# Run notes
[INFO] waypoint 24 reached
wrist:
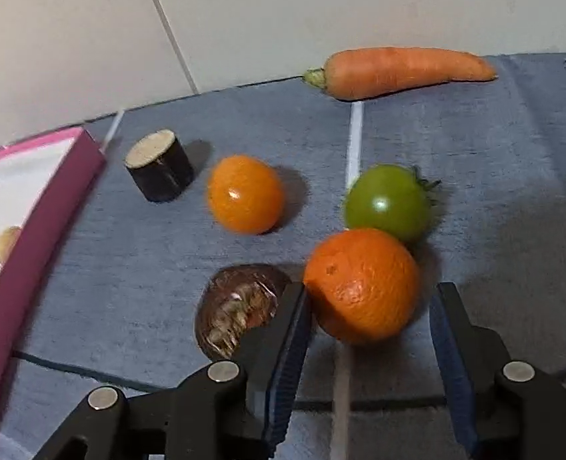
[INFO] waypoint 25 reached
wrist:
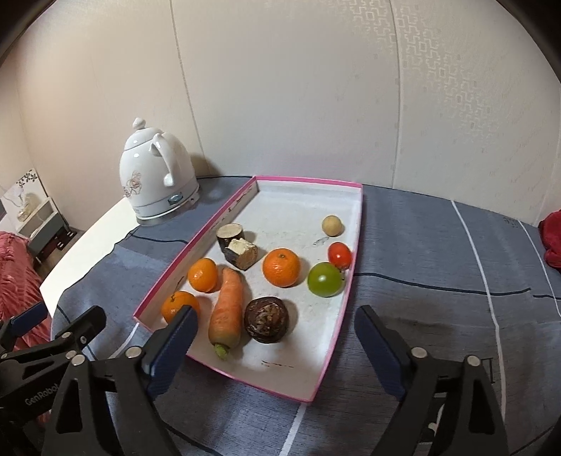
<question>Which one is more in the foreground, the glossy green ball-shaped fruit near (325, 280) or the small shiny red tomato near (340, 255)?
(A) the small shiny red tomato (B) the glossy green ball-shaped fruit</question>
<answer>(B) the glossy green ball-shaped fruit</answer>
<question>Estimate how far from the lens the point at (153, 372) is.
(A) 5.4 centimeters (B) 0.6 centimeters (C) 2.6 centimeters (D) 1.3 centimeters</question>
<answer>(A) 5.4 centimeters</answer>
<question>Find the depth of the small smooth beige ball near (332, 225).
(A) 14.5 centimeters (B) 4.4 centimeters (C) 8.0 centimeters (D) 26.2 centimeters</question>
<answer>(D) 26.2 centimeters</answer>
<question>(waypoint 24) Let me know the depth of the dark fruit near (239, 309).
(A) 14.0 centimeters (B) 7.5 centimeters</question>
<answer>(A) 14.0 centimeters</answer>
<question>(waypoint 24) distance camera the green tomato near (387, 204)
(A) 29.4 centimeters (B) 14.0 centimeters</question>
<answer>(B) 14.0 centimeters</answer>
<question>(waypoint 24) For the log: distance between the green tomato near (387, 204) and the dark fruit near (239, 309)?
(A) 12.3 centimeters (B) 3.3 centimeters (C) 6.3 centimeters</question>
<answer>(C) 6.3 centimeters</answer>
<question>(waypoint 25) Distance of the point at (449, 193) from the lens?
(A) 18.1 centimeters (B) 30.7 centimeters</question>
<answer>(B) 30.7 centimeters</answer>
